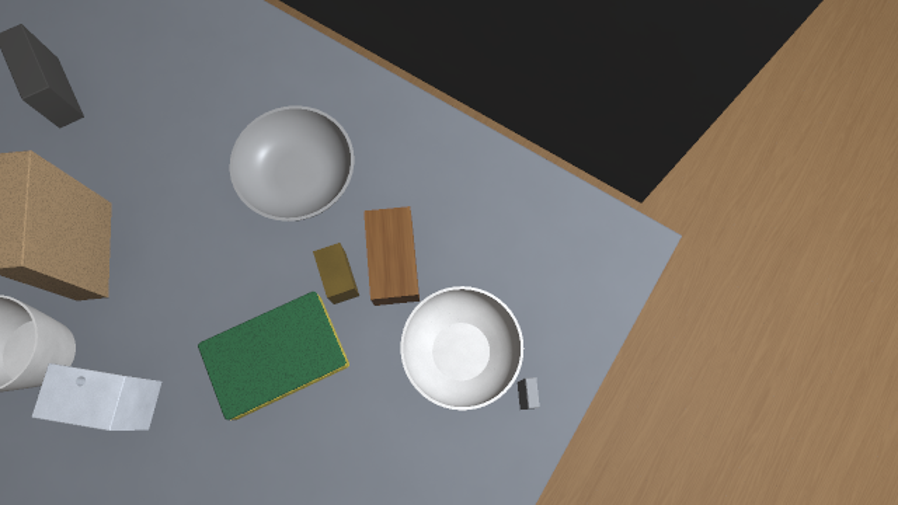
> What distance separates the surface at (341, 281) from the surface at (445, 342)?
4 inches.
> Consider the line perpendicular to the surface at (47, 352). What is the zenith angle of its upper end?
83 deg.
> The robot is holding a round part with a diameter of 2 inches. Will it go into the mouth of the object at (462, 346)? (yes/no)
Yes.
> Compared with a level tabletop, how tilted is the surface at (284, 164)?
0 deg.
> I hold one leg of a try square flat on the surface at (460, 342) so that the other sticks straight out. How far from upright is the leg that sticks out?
0 deg.
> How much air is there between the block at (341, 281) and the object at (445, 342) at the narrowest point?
2 inches.
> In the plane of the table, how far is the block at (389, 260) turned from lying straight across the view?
84 deg.
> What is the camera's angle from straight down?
15 deg.
